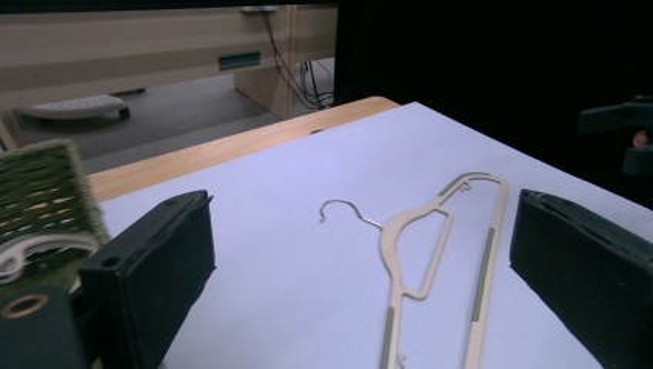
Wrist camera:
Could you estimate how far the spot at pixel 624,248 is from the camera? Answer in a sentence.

That's 0.064 metres.

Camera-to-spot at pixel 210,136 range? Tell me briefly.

1.653 metres, roughly.

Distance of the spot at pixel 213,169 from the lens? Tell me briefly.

Roughly 0.458 metres.

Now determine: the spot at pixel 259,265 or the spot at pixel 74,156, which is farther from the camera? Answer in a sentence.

That's the spot at pixel 259,265.

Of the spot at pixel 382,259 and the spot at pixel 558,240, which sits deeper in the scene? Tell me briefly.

Looks like the spot at pixel 382,259.

